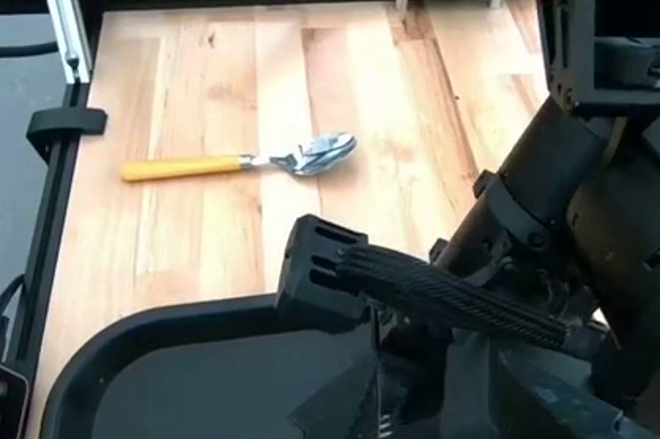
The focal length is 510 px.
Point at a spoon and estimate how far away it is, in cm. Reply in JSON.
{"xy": [315, 154], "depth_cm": 42.6}
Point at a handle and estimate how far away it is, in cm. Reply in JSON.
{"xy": [207, 164], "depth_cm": 41.9}
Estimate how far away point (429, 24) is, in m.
0.555
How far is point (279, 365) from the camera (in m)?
0.343
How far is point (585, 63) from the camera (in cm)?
13.5
